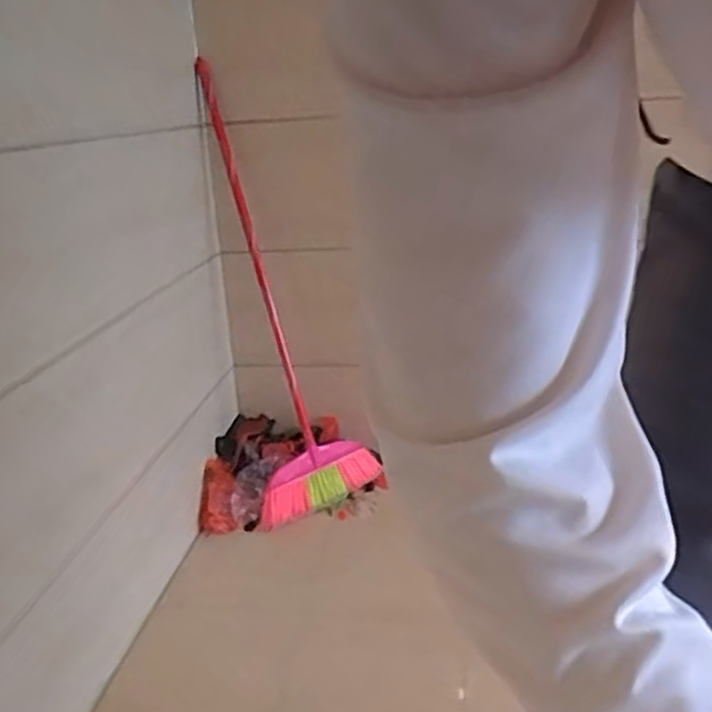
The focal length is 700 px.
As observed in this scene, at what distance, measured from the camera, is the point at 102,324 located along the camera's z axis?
115.7 centimetres

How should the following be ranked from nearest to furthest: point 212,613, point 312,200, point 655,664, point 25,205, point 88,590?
point 655,664, point 25,205, point 88,590, point 212,613, point 312,200

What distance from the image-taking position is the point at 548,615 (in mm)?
262

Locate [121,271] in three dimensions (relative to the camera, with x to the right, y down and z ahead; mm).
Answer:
(-411, -149, 1235)

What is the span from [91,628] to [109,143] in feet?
2.538

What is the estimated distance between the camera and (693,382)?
1.405 feet

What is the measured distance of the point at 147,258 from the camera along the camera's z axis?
1.315m

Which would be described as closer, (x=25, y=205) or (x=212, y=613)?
(x=25, y=205)

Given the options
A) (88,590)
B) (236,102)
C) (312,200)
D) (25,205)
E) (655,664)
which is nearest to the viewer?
(655,664)

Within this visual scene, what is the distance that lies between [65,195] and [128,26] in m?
0.334

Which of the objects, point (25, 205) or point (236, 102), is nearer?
point (25, 205)

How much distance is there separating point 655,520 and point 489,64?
0.179 metres

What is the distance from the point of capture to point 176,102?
133.4cm

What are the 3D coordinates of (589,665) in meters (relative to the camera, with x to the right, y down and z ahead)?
(0.086, 0.114, 0.259)

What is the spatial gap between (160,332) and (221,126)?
43.0 cm

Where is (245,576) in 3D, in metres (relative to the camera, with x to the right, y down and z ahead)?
(-0.213, 0.424, 1.357)

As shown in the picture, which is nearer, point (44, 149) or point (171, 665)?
point (44, 149)

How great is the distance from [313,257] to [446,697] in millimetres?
943

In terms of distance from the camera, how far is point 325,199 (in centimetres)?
164.1

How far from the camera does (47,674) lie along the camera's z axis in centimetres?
98.9

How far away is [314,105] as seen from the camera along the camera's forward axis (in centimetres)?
161.4

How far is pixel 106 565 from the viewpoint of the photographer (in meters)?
1.128

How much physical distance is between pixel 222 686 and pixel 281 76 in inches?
47.53
